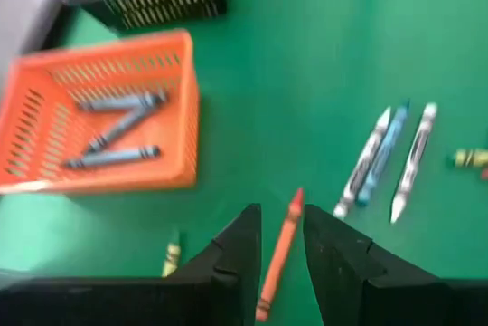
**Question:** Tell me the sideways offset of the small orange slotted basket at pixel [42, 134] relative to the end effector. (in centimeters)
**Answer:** Close to 19.2 centimeters left.

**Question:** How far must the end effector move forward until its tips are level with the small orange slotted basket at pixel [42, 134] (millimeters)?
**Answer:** Looks like 142 millimeters.

